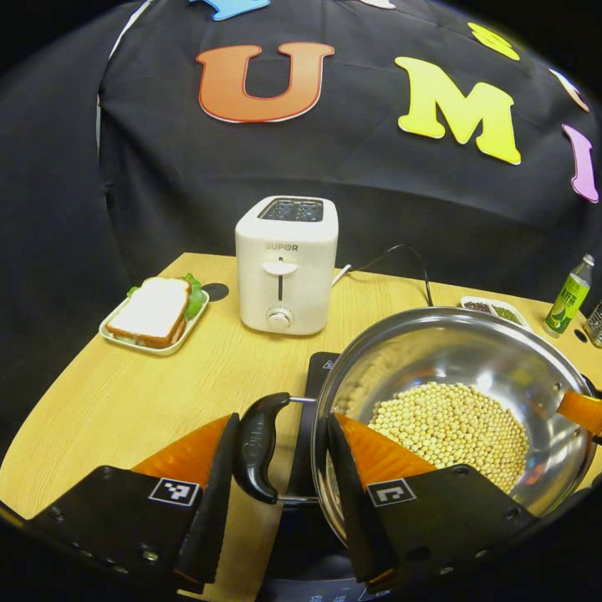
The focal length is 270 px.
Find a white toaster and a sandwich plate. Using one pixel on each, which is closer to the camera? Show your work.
White toaster: pixel (288, 228), depth ≈ 27.2 cm
Sandwich plate: pixel (120, 341), depth ≈ 30.6 cm
Comparison: 27.2 < 30.6
Closer to the camera: white toaster
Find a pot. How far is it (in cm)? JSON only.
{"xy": [451, 345], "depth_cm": 21.8}
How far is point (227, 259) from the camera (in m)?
0.560
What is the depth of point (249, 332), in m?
0.357
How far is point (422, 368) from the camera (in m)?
0.222
